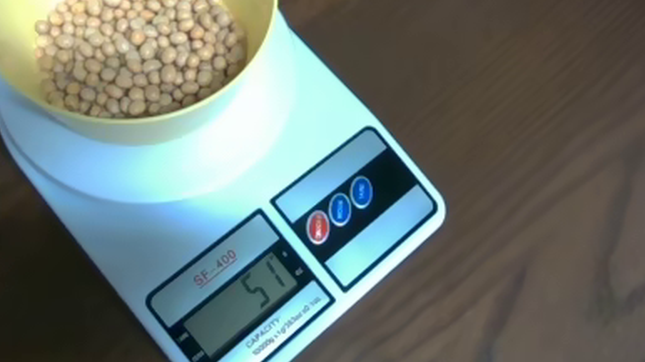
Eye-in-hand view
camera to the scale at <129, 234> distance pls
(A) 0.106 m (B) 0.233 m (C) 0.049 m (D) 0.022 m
(B)
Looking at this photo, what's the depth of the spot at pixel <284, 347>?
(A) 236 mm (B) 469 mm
(A)
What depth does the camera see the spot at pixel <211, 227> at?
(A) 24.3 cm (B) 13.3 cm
(A)
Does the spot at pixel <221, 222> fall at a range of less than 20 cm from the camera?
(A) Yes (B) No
(B)
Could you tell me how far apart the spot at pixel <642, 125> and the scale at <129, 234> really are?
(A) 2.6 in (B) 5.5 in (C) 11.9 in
(C)
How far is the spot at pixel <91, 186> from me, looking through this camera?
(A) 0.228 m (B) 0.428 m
(A)
